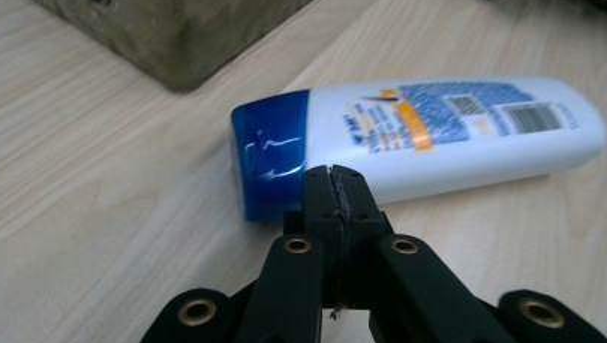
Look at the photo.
From where the picture was taken, the blue cap at (273, 155) is about 11.4 cm away.
From the lens, the point at (188, 126) is about 15.2 cm away.
A straight line from the blue cap at (273, 155) to the point at (447, 167) would be 7.0 cm long.
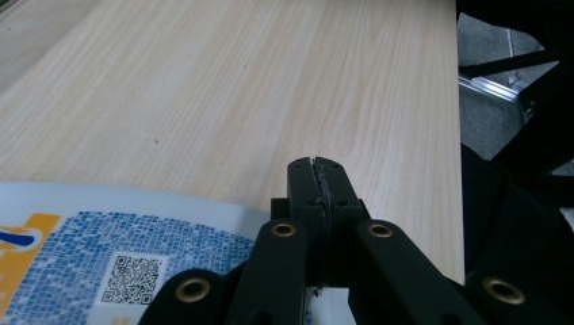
From where the picture was taken, the flat white packet at (102, 257) is about 11.2 cm away.
From the lens, the point at (408, 248) is about 6.4 cm away.
A straight line from the flat white packet at (102, 257) to the point at (398, 209) would be 13.4 cm long.
